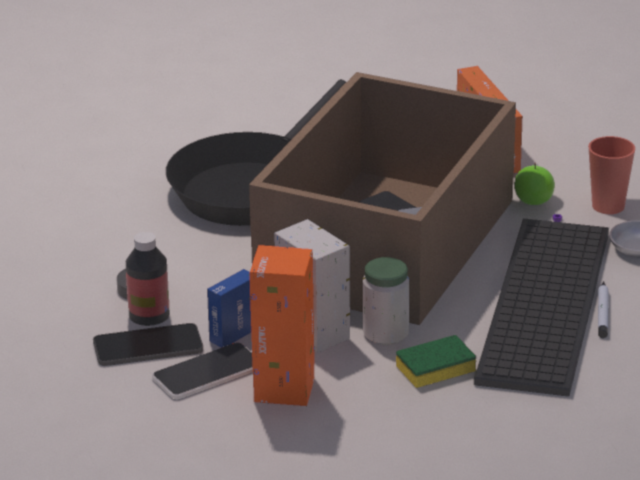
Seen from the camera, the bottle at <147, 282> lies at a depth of 3.22 meters.
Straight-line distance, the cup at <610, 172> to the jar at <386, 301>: 0.49 meters.
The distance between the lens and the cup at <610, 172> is 3.46 meters.
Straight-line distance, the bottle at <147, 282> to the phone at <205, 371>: 0.17 meters.
